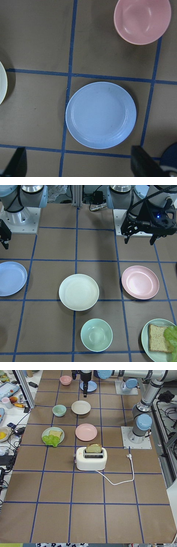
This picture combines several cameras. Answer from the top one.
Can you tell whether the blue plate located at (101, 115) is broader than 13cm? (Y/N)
Y.
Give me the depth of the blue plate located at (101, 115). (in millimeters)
511mm.
